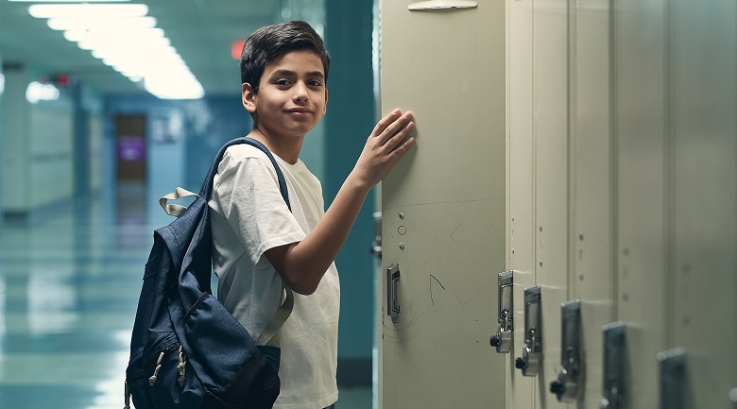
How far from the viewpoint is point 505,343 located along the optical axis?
2023 mm

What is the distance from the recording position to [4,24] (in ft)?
45.5

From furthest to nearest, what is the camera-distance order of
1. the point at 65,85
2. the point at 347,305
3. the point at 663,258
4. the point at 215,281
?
the point at 65,85, the point at 215,281, the point at 347,305, the point at 663,258

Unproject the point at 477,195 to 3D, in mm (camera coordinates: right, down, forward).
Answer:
(287, -25, 2209)

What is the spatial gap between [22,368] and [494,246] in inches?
185

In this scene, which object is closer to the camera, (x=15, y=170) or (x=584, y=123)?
(x=584, y=123)

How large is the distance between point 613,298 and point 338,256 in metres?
4.52

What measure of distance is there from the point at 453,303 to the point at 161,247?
806mm

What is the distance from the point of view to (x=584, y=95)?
1.38 m

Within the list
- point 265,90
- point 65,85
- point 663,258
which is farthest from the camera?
point 65,85

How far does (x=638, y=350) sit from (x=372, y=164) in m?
1.01

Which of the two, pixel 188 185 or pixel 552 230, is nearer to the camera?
pixel 552 230

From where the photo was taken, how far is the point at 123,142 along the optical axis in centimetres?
4022

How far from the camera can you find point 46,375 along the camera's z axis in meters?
5.71

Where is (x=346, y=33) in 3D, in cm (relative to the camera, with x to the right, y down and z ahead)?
(-15, -116, 570)

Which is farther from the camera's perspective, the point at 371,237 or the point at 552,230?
the point at 371,237

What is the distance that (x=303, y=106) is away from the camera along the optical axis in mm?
1943

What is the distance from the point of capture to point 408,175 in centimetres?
218

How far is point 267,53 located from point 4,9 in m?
11.9

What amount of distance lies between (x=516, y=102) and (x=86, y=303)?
7.19 metres

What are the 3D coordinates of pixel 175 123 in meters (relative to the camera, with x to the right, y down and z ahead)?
(-8.87, -3.73, 38.50)

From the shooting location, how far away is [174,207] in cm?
195

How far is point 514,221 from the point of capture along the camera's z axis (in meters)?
2.01
